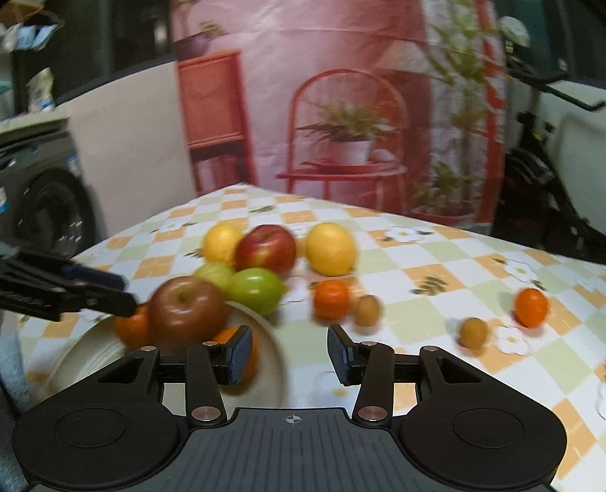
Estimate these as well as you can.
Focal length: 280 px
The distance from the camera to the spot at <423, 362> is 8 cm.
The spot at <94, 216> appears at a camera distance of 108 cm.
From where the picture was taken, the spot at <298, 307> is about 27 cm away.
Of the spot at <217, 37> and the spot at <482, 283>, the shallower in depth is the spot at <482, 283>.
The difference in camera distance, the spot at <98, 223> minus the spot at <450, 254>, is 85 cm.
